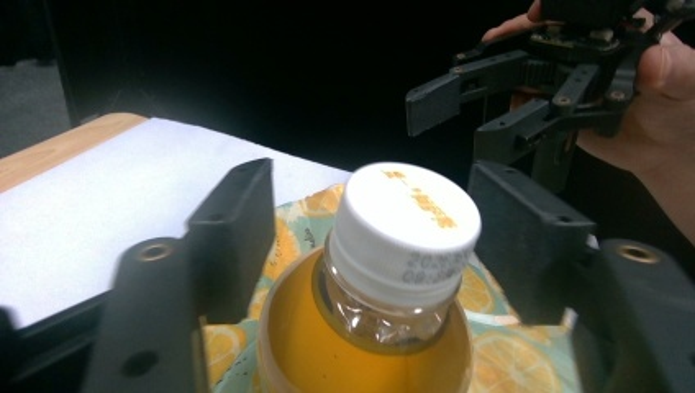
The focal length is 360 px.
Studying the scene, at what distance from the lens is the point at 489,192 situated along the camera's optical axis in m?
0.092

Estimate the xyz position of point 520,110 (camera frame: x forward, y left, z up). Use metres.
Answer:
(0.167, -0.081, 0.041)

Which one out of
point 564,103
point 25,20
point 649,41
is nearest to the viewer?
point 564,103

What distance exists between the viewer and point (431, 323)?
3.15 inches

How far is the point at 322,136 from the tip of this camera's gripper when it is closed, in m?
1.062

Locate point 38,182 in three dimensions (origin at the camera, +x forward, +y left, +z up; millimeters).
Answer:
(298, 262, 12)

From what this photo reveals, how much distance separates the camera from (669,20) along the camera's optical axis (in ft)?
0.618

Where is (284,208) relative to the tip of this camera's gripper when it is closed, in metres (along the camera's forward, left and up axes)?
(0.117, 0.045, -0.012)

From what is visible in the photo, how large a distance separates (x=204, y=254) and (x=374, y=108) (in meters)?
0.992

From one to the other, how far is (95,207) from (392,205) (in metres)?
0.303

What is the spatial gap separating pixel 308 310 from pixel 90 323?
0.044m

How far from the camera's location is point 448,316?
0.086m

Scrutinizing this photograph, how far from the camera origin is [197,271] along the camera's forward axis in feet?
0.251

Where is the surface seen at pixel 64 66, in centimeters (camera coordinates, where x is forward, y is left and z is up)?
(107.2, 86.0, 39.7)

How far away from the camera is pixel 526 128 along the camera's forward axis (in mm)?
167

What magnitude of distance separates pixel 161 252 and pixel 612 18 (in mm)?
241

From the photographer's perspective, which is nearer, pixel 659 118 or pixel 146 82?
pixel 659 118

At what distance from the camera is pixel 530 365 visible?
0.192 meters

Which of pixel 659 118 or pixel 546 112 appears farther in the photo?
pixel 659 118

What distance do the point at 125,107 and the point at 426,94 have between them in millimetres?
1416

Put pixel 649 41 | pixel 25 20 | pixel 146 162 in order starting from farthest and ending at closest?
pixel 25 20 > pixel 146 162 > pixel 649 41

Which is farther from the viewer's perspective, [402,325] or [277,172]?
[277,172]

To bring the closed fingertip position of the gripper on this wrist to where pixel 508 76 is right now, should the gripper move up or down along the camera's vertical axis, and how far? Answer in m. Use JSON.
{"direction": "up", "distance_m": 0.070}

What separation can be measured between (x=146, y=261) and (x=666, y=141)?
11.41 inches

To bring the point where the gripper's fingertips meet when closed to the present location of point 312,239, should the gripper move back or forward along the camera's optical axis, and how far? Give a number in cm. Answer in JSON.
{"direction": "forward", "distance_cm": 11.2}

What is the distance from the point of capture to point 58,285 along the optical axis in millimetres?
226

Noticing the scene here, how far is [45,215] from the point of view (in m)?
0.271
